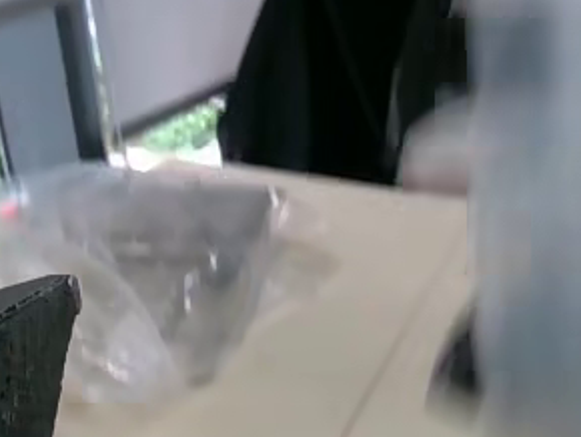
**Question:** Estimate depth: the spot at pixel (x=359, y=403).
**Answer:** The depth is 52.6 centimetres.

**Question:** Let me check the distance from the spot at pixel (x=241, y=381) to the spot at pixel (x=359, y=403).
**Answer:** It's about 8.3 centimetres.

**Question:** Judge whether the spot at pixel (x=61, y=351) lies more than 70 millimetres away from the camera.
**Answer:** Yes.

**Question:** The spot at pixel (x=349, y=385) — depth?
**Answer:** It's 54.4 centimetres away.

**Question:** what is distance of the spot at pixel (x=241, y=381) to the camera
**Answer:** The camera is 54.5 centimetres from the spot at pixel (x=241, y=381).

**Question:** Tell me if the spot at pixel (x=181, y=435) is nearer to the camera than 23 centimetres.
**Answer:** No.

